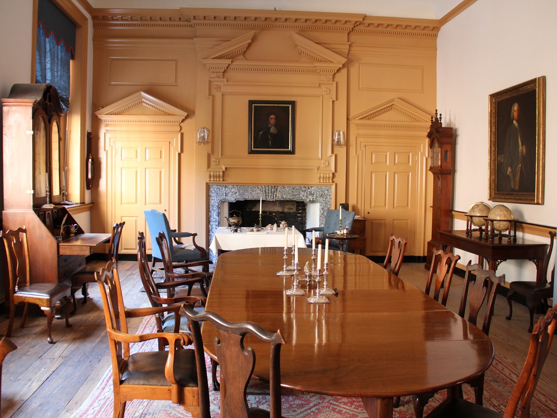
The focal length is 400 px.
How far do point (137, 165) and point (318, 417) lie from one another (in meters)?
5.99

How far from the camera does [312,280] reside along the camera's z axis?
114 inches

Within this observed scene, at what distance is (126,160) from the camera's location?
741cm

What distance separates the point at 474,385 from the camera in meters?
2.24

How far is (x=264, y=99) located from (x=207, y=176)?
5.78ft

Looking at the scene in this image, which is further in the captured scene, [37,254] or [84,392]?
[37,254]

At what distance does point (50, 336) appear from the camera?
3.72m

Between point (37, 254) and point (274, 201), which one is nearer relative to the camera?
point (37, 254)

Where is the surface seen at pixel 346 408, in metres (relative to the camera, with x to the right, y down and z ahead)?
(0.47, 1.37, 2.76)

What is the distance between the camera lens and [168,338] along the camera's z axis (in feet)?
6.67

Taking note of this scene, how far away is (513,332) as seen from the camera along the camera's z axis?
4229 millimetres

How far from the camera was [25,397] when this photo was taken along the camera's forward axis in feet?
9.07

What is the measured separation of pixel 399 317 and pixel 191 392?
1.16 meters

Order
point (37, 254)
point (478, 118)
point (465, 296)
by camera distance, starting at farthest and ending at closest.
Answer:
point (478, 118) > point (37, 254) > point (465, 296)

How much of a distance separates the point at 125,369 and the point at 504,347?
3414mm

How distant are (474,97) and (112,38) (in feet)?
21.2

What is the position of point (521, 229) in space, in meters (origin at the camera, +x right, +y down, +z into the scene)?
(3.20, 0.27, 5.32)

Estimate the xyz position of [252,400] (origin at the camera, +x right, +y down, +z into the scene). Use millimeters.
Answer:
(-181, 1318, 2754)

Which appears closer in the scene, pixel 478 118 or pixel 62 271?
pixel 62 271

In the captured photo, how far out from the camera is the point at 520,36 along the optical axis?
5431 millimetres

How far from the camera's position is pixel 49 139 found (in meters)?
4.92

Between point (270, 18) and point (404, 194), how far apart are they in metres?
4.12

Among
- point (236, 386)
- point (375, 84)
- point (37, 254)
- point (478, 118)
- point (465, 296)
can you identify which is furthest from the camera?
point (375, 84)
